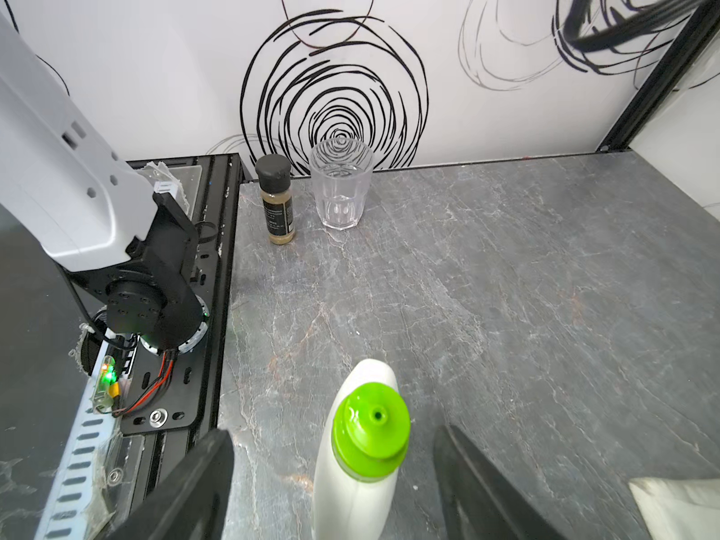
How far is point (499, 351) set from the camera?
0.34 meters

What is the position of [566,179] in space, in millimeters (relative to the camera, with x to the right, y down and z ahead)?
(336, -139, 530)

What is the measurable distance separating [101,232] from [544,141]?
0.71 m

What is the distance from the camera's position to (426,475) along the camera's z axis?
0.27 meters

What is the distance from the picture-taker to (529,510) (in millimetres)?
66

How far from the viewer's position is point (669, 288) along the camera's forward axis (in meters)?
0.41

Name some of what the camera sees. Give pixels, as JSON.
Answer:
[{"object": "white bottle", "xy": [353, 482]}]

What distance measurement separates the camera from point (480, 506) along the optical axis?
0.236 feet

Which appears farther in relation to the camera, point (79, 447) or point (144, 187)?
point (79, 447)

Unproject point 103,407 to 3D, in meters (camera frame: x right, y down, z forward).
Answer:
(-0.237, 0.118, 0.256)

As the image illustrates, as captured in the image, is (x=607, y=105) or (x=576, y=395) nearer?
(x=576, y=395)

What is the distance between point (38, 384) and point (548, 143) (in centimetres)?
84.7

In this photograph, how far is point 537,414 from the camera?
310mm

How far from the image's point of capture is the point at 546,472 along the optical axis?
0.28 meters

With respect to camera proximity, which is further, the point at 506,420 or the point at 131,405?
the point at 506,420

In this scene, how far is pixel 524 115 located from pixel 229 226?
0.55m

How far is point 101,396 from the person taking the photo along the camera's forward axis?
0.25 metres

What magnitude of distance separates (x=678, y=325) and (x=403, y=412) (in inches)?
17.54
